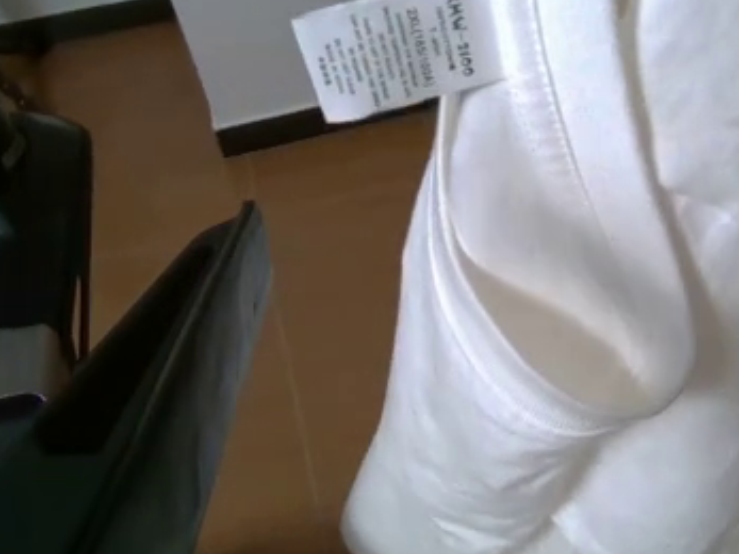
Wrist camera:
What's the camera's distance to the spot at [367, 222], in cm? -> The spot at [367, 222] sits about 178.2 cm away.
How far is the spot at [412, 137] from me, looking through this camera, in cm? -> 197.2 cm.
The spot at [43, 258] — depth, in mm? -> Estimated at 460 mm.
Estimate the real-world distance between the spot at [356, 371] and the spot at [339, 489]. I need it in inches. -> They're about 10.6 in apart.
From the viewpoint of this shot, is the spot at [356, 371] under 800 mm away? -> No.
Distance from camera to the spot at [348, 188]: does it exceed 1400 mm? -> Yes.
